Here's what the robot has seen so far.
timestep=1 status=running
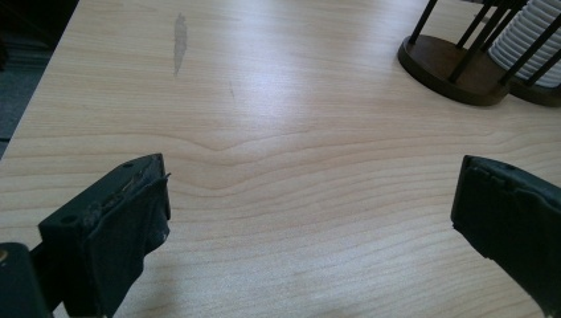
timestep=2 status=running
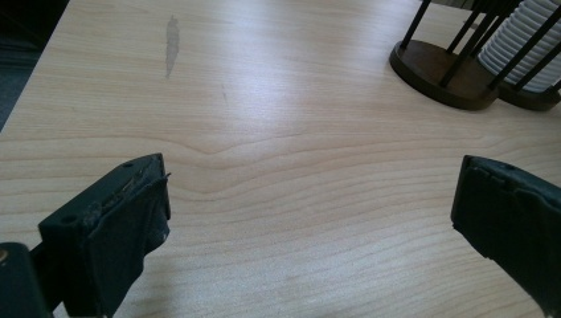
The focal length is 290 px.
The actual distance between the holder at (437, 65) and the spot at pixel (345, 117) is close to 15 cm.
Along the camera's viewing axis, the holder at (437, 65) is 28 cm out.
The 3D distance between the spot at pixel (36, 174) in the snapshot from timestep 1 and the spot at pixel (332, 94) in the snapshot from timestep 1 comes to 18 cm.
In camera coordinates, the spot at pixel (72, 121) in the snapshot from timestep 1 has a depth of 15 cm.
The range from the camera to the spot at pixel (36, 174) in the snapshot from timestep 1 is 12 cm.
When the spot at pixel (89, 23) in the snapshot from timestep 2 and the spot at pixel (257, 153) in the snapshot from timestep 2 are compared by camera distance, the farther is the spot at pixel (89, 23) in the snapshot from timestep 2.
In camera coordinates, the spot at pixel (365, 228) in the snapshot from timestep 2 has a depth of 14 cm.
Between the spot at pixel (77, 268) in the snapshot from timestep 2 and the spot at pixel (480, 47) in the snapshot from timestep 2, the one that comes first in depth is the spot at pixel (77, 268) in the snapshot from timestep 2.
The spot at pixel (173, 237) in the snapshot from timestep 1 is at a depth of 12 cm.
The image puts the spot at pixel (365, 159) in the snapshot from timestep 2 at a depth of 18 cm.
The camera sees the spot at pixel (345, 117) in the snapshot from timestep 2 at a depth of 21 cm.
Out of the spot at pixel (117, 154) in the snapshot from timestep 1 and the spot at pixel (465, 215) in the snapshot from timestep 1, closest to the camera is the spot at pixel (465, 215) in the snapshot from timestep 1.
